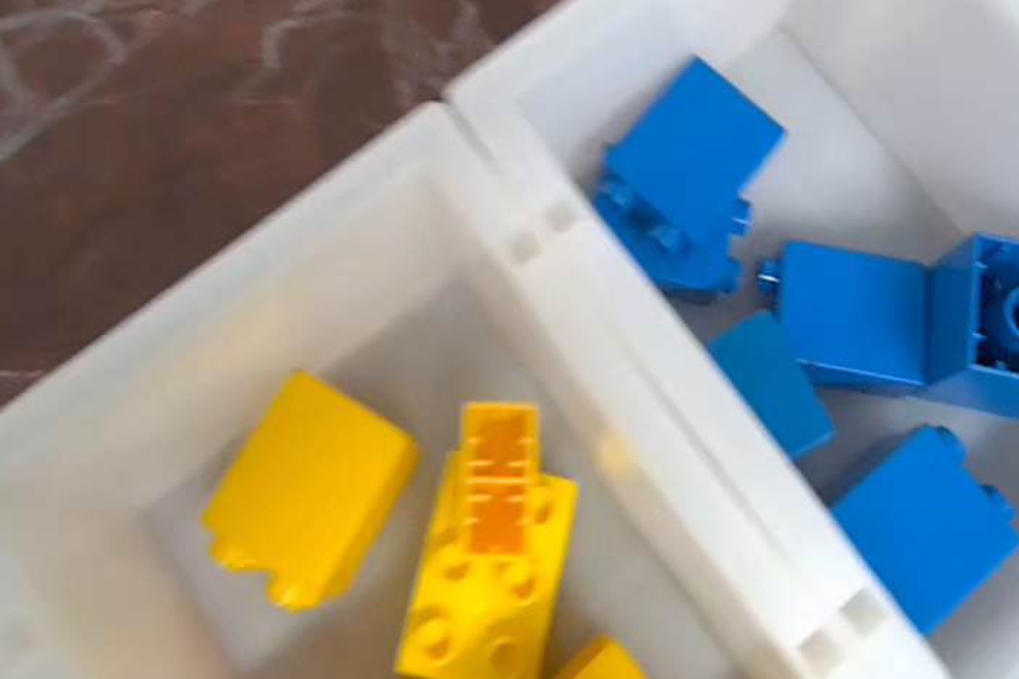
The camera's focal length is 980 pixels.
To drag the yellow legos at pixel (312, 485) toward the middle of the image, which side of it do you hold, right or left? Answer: Right.
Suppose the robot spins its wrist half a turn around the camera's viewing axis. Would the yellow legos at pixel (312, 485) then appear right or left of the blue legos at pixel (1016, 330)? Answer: Right.
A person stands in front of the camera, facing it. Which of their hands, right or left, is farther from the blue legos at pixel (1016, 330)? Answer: Right.
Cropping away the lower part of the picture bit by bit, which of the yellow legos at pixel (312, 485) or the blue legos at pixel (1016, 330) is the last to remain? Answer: The blue legos.
